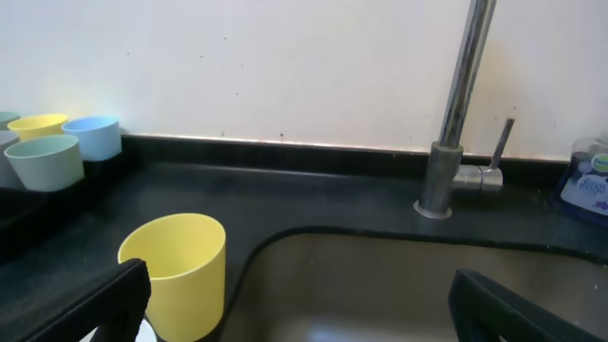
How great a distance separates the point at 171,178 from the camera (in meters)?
0.492

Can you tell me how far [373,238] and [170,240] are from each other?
0.223m

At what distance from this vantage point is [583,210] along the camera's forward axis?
16.14 inches

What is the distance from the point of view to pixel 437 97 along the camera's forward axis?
464 mm

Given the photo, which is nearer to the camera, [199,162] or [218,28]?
[218,28]

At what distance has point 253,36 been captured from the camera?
463 mm

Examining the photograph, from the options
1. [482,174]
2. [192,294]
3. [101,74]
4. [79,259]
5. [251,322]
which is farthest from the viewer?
[101,74]

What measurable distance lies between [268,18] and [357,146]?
0.774 ft

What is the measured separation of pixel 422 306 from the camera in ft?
0.982

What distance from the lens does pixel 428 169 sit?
0.400m

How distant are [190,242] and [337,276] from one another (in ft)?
0.498

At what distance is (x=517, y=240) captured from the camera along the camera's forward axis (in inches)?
14.23

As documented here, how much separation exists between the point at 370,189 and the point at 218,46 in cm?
31.7

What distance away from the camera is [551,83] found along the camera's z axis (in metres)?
0.441

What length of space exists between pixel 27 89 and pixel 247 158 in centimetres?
40.7

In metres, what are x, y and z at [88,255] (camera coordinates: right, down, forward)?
(-0.230, 0.087, 0.332)

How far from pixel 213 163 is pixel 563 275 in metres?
0.495

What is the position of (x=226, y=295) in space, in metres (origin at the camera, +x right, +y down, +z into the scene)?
(-0.069, 0.110, 0.281)

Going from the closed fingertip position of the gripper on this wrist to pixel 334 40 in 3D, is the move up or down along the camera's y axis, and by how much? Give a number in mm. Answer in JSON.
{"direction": "up", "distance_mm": 224}

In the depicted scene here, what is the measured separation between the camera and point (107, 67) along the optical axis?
0.507 meters

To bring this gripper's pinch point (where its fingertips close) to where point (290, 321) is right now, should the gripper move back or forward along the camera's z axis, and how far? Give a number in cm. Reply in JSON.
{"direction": "forward", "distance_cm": 18.6}

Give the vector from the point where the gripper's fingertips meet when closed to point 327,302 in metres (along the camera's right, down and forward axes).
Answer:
(0.024, 0.093, 0.199)

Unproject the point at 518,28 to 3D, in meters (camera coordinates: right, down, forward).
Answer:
(0.293, -0.198, 0.418)

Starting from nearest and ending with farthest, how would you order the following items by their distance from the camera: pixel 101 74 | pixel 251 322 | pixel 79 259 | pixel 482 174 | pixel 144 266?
pixel 144 266 → pixel 251 322 → pixel 79 259 → pixel 482 174 → pixel 101 74

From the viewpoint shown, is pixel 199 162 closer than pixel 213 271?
No

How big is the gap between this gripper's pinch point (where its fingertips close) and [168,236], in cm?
19.4

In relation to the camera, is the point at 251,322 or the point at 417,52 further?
the point at 417,52
